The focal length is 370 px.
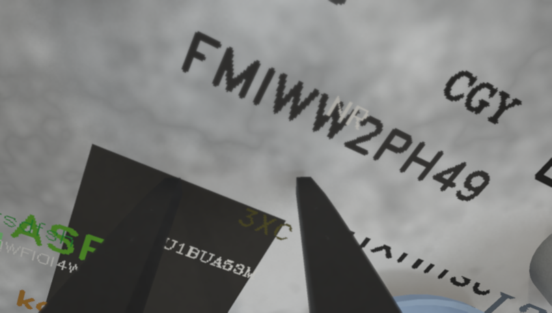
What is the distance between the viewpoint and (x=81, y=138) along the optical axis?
0.12 metres

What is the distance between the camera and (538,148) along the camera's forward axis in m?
0.12

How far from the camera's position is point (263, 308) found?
0.523 ft

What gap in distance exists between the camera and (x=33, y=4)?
102 millimetres

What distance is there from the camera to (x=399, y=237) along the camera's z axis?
14.1 cm

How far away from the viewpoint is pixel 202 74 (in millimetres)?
111

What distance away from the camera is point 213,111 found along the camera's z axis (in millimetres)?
117

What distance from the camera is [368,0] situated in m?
0.10

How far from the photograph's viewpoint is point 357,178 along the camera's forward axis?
0.13m
